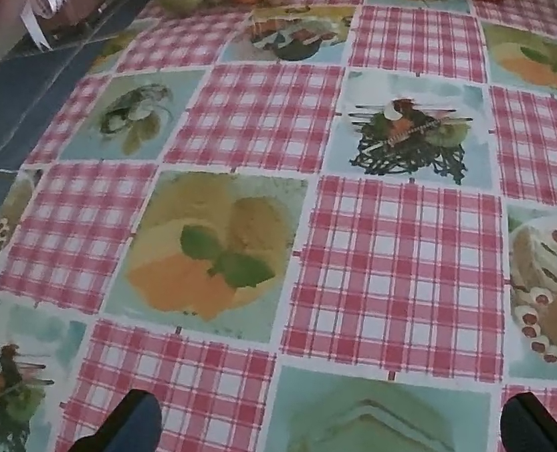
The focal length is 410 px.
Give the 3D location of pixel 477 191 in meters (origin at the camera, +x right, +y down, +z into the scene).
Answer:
(0.131, -0.025, 0.252)

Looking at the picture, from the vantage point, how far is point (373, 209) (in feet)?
0.85

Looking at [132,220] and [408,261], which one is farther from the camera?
[132,220]

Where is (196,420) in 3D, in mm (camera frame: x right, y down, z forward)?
(-46, 103, 201)

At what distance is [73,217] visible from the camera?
301 millimetres

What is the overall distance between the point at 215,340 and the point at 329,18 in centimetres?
33.9

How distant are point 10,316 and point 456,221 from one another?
32.7 cm

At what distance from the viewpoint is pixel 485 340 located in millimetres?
200

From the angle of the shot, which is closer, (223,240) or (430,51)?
(223,240)

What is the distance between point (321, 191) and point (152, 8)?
0.41 metres

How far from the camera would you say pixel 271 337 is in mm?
222

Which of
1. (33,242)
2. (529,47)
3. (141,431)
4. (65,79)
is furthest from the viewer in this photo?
(65,79)

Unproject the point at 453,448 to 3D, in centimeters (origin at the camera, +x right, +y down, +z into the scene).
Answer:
(8.7, 11.2, 17.2)

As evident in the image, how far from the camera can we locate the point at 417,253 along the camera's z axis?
23.7 cm

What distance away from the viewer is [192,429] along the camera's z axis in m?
0.20

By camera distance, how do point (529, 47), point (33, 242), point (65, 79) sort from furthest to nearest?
point (65, 79), point (529, 47), point (33, 242)

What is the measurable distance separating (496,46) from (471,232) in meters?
0.23

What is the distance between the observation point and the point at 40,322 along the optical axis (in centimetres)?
25.3

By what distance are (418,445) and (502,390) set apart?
56mm

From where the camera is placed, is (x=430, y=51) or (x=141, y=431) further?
(x=430, y=51)

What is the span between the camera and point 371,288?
0.23 m

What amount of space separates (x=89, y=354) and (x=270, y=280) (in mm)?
127

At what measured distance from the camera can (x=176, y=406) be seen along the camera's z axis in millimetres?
207
